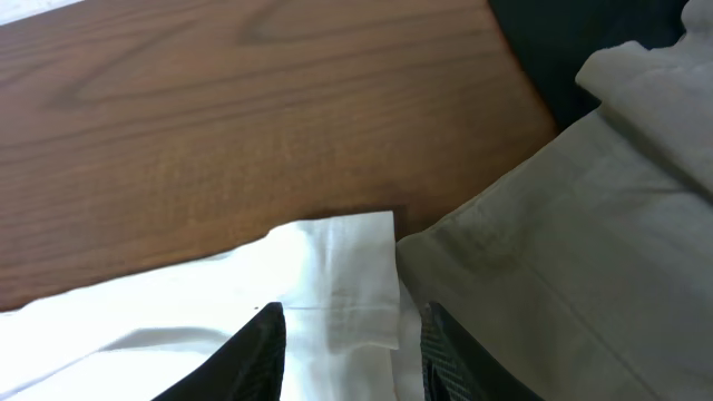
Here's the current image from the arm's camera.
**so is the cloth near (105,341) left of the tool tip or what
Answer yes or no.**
yes

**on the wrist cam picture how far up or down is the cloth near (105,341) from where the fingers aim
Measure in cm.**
down: 5.2 cm

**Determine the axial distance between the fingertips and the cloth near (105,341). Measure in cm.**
4.5 cm

